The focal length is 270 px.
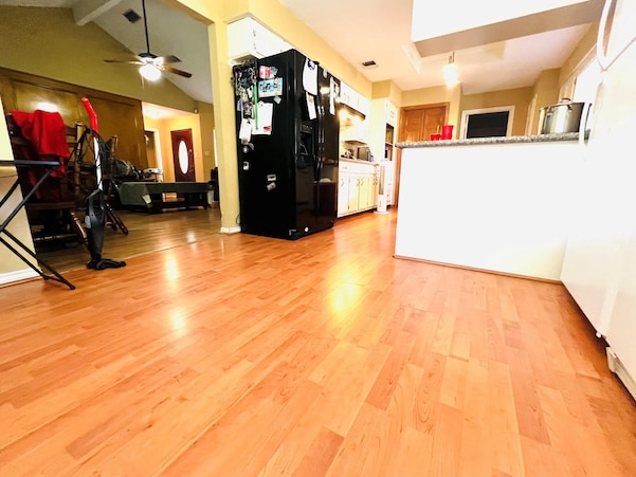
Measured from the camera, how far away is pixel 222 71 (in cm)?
279

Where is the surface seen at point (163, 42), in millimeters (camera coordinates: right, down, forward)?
(-3076, -3906, 5303)

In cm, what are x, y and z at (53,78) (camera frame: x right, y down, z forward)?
(-461, -279, 468)

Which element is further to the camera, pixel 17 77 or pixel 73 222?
pixel 17 77

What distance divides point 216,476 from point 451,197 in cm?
201

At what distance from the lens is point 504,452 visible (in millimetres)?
655

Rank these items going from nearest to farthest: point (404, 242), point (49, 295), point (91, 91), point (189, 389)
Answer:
point (189, 389)
point (49, 295)
point (404, 242)
point (91, 91)

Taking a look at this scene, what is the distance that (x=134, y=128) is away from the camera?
598 cm

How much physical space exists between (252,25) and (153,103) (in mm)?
5010

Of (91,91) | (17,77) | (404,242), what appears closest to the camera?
(404,242)

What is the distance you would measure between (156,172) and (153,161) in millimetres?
3420

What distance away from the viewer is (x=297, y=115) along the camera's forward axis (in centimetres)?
263

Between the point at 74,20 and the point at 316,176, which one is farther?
the point at 74,20

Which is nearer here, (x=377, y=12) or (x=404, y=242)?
(x=404, y=242)

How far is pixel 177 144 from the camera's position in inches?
323

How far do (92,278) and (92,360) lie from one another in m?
1.02

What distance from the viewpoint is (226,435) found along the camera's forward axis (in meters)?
0.71

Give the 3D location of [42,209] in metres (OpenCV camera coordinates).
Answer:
(-2.27, -0.24, 2.23)

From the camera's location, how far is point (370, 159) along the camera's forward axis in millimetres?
5130

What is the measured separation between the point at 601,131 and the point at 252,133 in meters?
2.67

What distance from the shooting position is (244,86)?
278 cm

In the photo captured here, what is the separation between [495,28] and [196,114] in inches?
303

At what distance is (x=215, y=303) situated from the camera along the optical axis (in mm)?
1440
